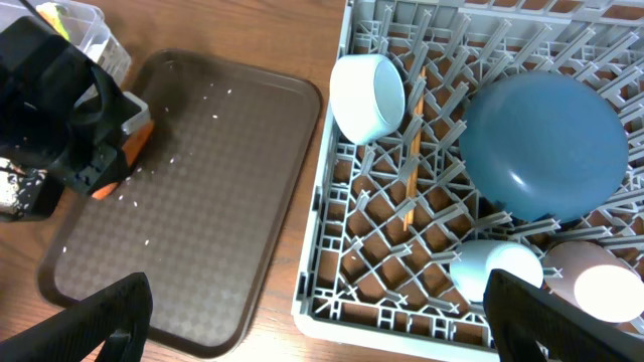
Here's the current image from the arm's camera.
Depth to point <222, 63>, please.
52.4 cm
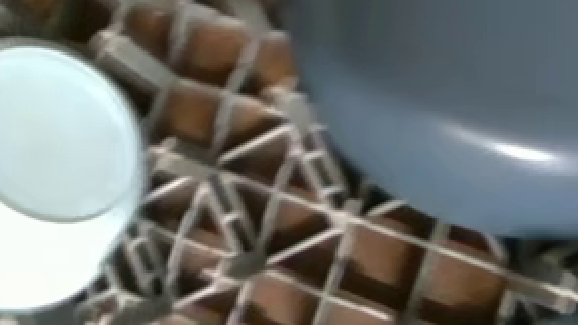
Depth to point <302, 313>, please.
32.2 cm
